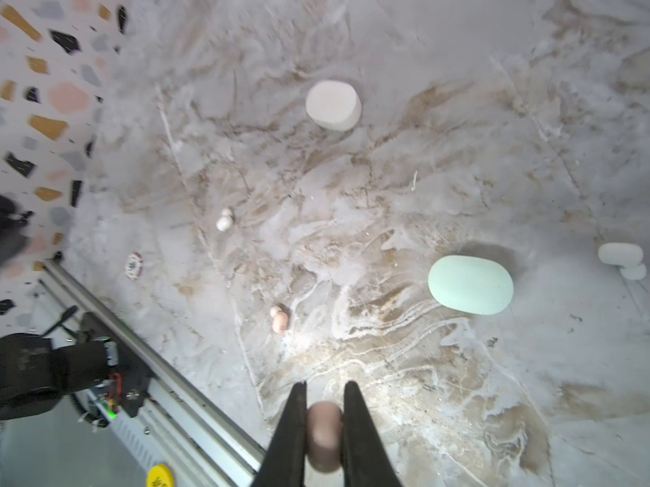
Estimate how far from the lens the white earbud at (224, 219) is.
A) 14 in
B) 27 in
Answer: A) 14 in
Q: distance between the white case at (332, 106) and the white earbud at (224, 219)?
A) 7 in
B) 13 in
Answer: A) 7 in
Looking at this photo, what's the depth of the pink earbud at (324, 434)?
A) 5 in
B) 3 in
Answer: B) 3 in
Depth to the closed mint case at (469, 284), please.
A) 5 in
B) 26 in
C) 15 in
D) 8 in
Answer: D) 8 in
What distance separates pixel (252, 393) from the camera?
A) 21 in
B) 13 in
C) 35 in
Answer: B) 13 in
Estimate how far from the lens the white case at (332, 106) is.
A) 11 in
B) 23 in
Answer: A) 11 in
